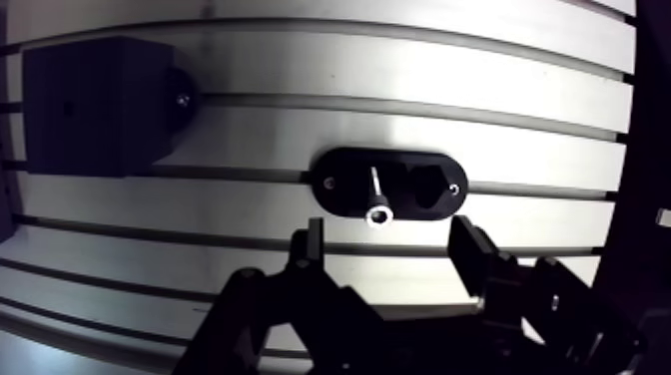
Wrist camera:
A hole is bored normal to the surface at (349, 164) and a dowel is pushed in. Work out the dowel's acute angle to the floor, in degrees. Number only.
54
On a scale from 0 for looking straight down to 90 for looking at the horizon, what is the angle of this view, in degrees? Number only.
16
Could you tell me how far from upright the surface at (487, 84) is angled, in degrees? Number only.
90
